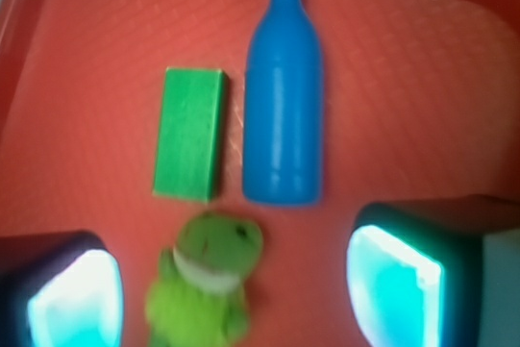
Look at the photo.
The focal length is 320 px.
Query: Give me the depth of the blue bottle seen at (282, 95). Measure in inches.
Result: 4.8 in
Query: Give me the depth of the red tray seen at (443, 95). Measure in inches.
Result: 5.2 in
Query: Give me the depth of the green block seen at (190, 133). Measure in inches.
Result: 5.4 in
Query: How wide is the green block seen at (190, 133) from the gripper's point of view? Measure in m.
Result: 0.028 m
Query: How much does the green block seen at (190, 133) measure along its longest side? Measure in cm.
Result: 5.7 cm
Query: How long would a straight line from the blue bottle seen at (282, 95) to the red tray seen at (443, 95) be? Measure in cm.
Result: 7.2 cm
